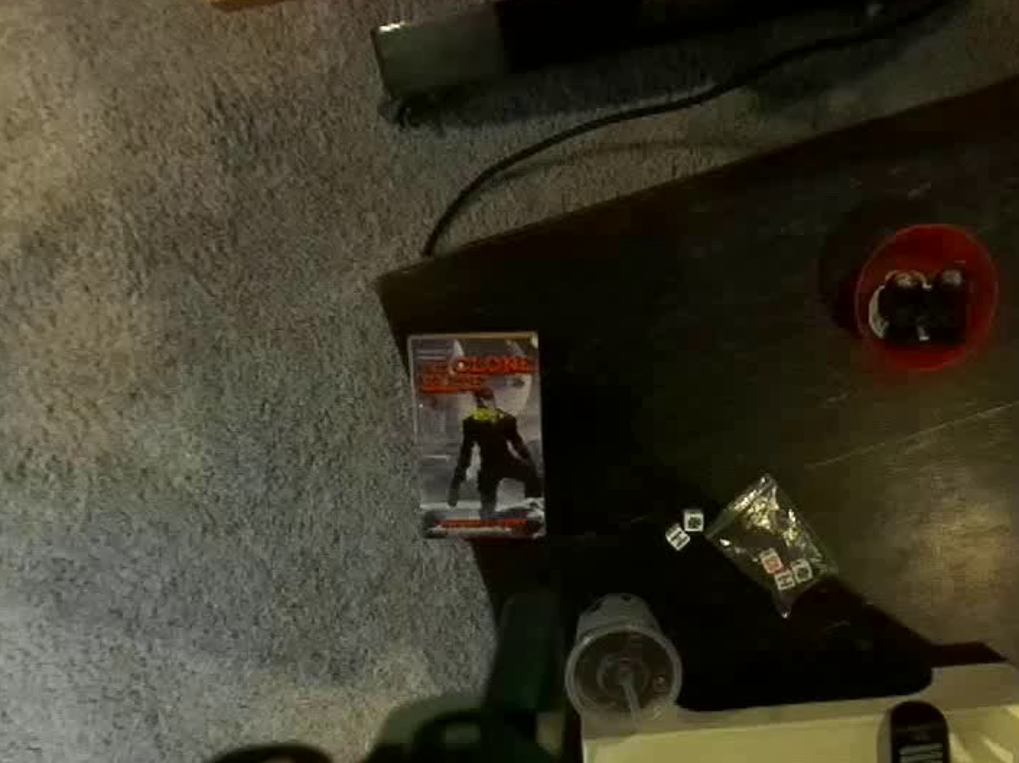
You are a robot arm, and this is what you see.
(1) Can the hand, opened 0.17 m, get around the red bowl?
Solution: yes
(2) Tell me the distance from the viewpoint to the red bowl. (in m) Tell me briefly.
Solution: Relative to the camera, the red bowl sits at a depth of 0.863 m.
